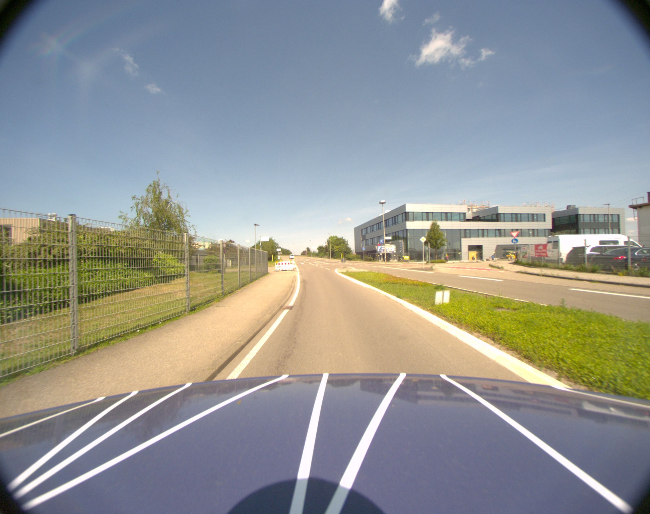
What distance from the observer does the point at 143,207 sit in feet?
54.2

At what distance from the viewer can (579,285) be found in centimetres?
1055

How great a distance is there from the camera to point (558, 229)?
236 feet

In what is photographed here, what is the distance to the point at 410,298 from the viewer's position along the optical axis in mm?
8453

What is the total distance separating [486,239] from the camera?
201ft

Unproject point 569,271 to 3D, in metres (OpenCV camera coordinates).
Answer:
(15.70, 0.80, 14.72)

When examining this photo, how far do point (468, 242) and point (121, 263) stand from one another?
68317mm

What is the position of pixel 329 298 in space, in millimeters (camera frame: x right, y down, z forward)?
(115, 1610, 9552)

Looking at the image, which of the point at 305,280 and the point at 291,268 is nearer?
the point at 305,280

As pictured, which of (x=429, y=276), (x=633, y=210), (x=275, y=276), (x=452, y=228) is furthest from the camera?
(x=452, y=228)

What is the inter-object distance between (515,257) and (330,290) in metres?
61.5

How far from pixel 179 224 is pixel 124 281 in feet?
40.6

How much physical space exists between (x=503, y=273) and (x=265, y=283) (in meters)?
17.0

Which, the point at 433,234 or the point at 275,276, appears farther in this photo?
the point at 433,234

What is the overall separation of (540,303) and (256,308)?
9.03 metres

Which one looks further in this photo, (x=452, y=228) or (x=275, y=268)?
(x=452, y=228)

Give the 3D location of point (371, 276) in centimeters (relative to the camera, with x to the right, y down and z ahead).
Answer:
(323, 120, 1641)

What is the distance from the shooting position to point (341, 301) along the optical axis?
8757 mm

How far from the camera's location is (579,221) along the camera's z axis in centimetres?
6743

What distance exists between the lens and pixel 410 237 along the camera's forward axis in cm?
5729

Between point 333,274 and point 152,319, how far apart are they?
16.1m

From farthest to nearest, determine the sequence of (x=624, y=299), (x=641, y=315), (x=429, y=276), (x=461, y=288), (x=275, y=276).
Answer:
1. (x=275, y=276)
2. (x=429, y=276)
3. (x=461, y=288)
4. (x=624, y=299)
5. (x=641, y=315)

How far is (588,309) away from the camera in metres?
6.39
